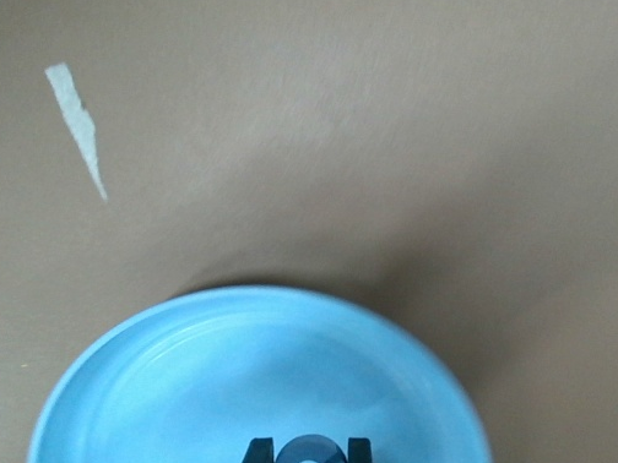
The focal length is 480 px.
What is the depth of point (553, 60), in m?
0.192
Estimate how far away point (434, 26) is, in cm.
18.8
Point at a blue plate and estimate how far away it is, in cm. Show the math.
Location: (151, 420)
Edge pixels: (37, 424), (461, 390)
Size in pixels = sqrt((461 - 37)**2 + (424 - 390)**2) = 425 px
Real size ~ 17.2 cm
Distance from the camera = focal length * real size / size in pixels = 480 * 17.2 / 425 = 19.4 cm
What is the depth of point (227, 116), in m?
0.192
